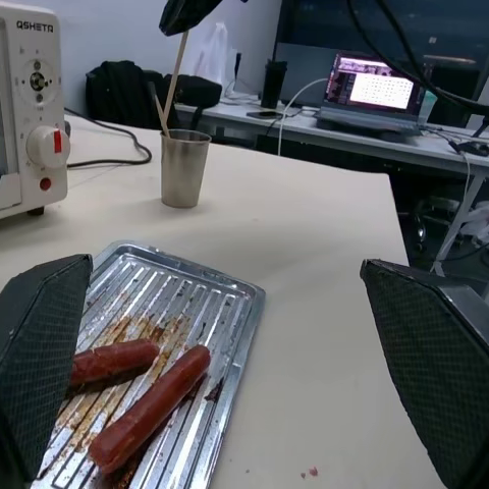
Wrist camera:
the cup at pixel (184, 150) tip-to-tip length (centimetres)	10.1
